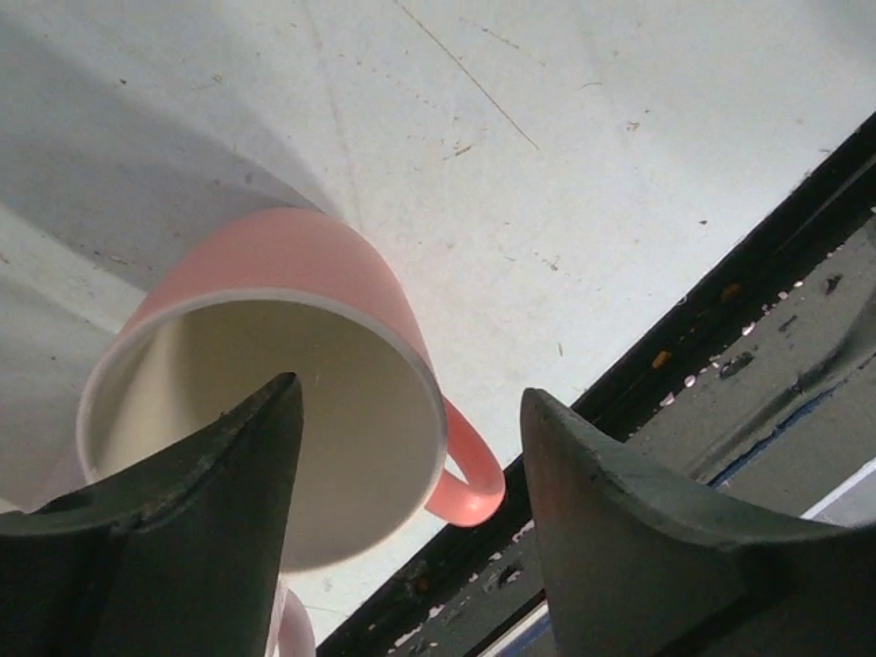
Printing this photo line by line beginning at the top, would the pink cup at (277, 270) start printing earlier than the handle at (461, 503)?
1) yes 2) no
1
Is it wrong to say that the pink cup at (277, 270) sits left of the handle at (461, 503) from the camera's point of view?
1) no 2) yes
1
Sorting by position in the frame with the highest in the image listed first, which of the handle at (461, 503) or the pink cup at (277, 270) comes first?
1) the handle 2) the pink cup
2
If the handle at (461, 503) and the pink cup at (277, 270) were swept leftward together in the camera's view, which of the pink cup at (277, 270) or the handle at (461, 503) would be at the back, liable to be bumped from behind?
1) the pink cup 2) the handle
2
